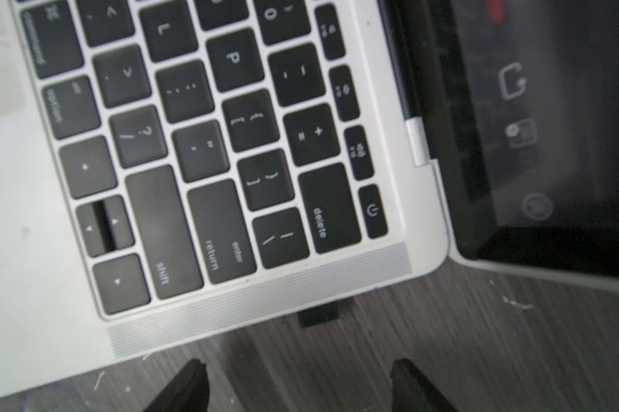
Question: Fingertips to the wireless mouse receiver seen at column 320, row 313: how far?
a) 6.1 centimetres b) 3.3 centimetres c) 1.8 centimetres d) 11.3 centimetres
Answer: c

